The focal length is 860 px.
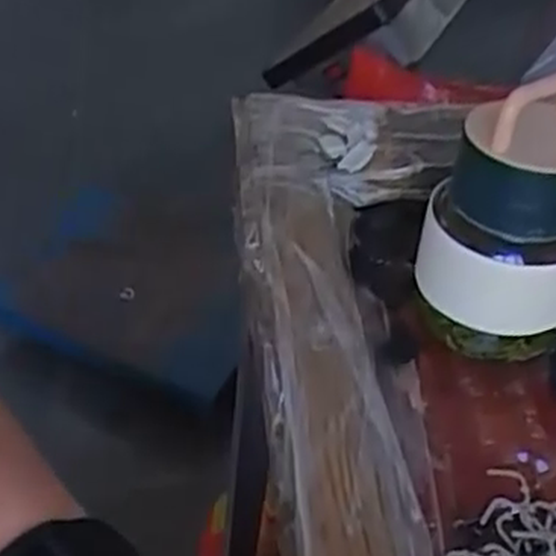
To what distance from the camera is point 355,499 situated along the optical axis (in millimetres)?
343

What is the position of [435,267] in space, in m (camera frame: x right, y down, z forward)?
(0.075, -0.005, 0.414)

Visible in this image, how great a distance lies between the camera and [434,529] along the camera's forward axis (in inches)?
14.08

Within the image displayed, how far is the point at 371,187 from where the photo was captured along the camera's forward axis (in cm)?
50.7

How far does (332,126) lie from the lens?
21.51 inches

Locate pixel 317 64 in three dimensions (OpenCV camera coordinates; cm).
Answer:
(3.8, -20.4, 82.6)

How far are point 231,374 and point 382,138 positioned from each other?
31.73 inches

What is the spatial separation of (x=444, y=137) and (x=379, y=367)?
0.18 m

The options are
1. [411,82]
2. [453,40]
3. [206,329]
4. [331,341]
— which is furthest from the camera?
[206,329]

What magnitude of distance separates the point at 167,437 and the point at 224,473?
0.11m

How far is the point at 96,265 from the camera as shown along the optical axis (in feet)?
4.96

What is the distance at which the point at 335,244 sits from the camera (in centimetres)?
45.9

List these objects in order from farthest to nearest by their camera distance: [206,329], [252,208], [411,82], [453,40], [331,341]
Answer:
[206,329] > [453,40] > [411,82] > [252,208] > [331,341]

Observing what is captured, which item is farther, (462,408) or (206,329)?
(206,329)

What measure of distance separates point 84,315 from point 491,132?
115.4 centimetres

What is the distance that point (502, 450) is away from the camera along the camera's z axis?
38.8cm

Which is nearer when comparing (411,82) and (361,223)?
(361,223)

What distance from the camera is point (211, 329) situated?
1349 millimetres

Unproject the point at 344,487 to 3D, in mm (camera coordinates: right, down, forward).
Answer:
(27, 84, 348)

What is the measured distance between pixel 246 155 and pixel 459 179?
0.545ft

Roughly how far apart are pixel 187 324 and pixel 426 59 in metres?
0.65

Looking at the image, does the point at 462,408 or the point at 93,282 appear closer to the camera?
the point at 462,408

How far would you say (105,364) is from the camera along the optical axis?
53.88 inches
